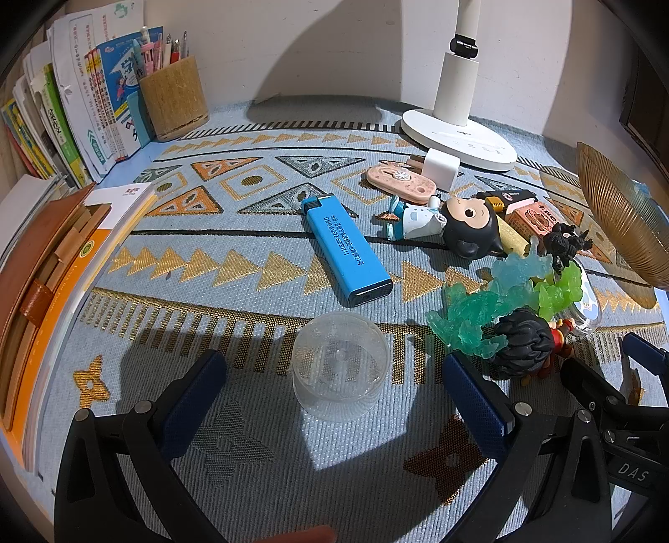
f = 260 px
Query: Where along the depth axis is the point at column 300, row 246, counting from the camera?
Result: around 6.1 inches
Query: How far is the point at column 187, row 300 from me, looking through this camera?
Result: around 5.2 inches
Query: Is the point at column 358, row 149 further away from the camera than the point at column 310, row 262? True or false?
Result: true
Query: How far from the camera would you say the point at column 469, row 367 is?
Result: around 3.4 inches
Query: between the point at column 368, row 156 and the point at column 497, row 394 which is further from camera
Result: the point at column 368, row 156
